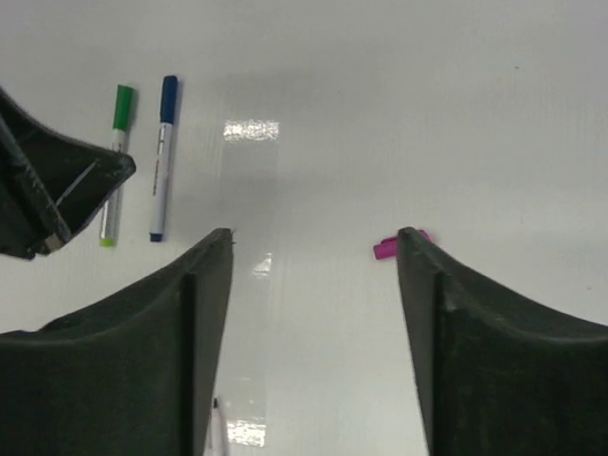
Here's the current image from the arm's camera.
Direction to move the gripper sideways, away from the green cap at x=121, y=119: right.
to line up with the gripper, the blue cap at x=170, y=80 should go in the frame to the right.
